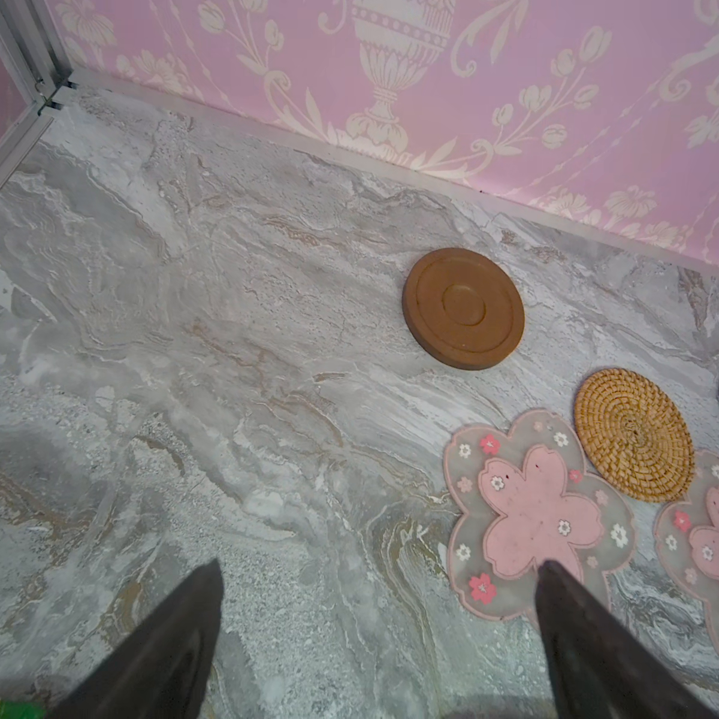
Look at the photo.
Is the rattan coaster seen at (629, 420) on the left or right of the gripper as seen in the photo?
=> right
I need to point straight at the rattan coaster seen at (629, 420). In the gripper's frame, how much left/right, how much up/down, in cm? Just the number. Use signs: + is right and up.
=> [21.4, -11.6]
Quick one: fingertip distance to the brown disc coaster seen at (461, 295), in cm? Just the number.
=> 28.9
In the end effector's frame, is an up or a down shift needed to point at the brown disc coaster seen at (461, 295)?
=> down
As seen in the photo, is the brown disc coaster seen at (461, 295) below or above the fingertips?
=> above
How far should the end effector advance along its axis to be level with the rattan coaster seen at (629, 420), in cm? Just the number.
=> 22.1
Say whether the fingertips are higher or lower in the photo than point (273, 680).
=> higher
